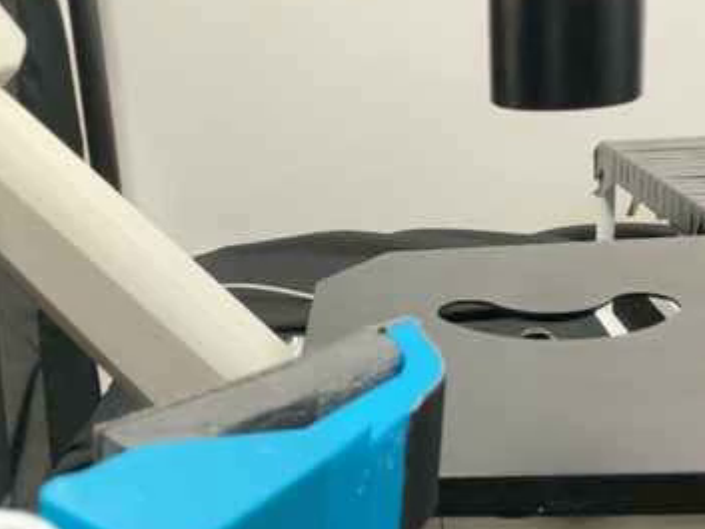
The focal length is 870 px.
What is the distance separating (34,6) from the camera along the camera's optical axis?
104.4 cm

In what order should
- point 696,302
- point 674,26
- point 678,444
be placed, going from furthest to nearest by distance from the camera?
point 674,26
point 696,302
point 678,444

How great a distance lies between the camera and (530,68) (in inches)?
10.26

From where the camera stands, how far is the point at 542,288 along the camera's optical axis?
0.34m

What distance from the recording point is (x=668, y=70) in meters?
1.00

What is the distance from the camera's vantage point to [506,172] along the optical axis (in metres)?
1.06

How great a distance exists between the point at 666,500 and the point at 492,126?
0.85 metres

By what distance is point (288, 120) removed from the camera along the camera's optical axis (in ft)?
3.53

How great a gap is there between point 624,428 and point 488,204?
0.84 m

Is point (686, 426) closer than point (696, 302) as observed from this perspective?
Yes

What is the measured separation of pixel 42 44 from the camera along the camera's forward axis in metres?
1.06

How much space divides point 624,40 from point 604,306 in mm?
110

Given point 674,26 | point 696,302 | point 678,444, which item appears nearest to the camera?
point 678,444

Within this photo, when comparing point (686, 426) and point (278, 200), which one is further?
point (278, 200)

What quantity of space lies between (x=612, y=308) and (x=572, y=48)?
0.12m

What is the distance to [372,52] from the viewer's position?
103.7 cm

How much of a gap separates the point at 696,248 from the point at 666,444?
0.493ft

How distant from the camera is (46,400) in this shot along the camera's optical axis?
1192 mm

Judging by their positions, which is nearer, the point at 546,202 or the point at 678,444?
the point at 678,444

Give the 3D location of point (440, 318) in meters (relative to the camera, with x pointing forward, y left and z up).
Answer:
(0.322, -0.032, -0.020)

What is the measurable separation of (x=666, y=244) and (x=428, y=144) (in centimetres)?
70.1

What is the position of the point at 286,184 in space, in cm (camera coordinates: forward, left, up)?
(110.5, 8.4, 10.2)

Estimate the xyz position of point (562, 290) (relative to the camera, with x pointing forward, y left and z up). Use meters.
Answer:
(0.340, -0.080, -0.010)
